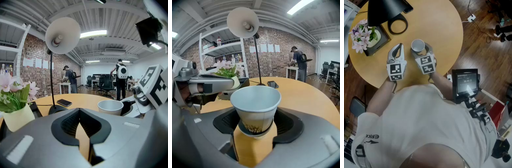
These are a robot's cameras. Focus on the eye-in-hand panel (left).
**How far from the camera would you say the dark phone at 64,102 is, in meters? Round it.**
Approximately 0.40 m.

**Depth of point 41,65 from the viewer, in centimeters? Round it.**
Approximately 116 cm.

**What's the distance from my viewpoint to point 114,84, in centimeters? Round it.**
Approximately 347 cm.

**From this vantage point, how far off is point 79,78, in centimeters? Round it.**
Approximately 517 cm.

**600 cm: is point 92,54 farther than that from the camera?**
No.

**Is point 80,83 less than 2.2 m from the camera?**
No.

